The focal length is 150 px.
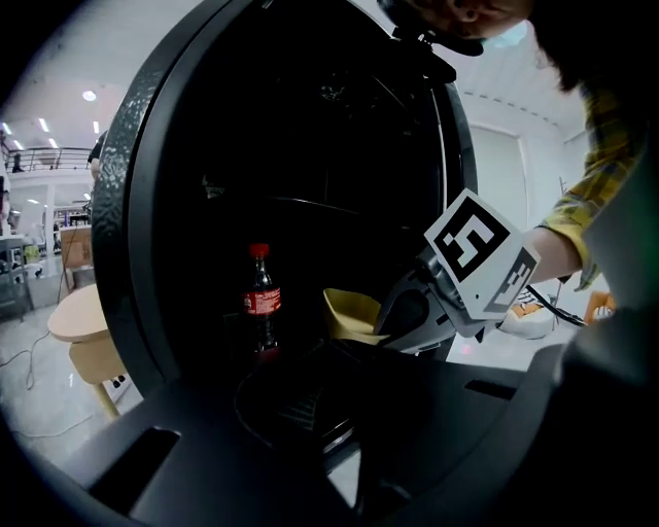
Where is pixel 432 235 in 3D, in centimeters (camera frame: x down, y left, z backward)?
(-2.9, -10.3, -13.6)

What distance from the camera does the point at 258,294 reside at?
0.606ft

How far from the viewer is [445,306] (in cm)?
12.9

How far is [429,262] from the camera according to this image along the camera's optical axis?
0.134 meters

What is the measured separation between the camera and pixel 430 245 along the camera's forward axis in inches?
5.42

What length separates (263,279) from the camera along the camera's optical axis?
0.643 feet

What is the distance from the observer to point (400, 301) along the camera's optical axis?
0.187 metres

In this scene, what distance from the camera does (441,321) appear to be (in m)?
0.131

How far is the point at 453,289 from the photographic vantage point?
0.123 m

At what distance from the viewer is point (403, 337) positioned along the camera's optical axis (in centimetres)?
15.1
